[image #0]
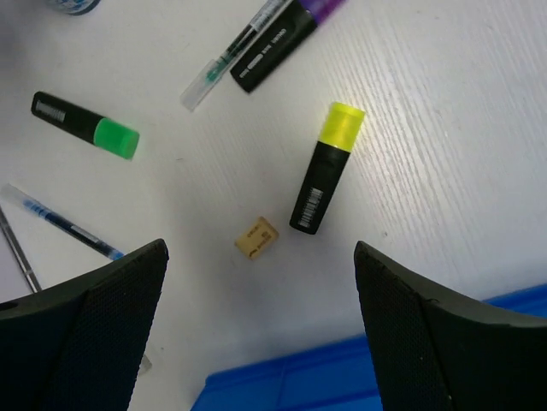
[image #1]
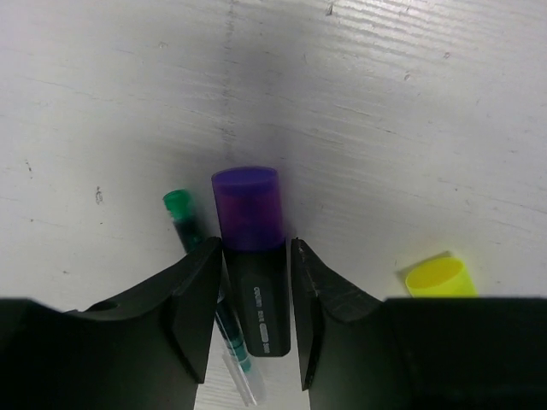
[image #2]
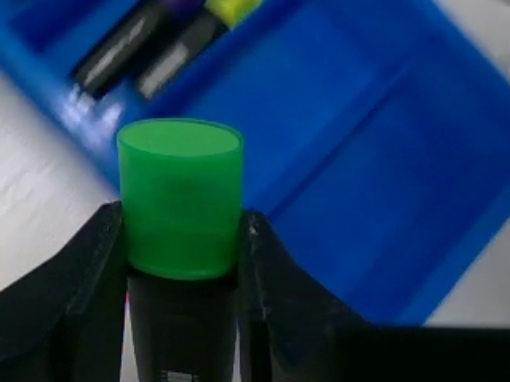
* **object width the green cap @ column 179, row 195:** 0.026 metres
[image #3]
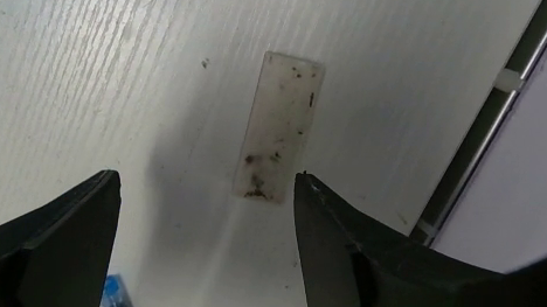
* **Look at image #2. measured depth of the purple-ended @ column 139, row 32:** 0.375 metres
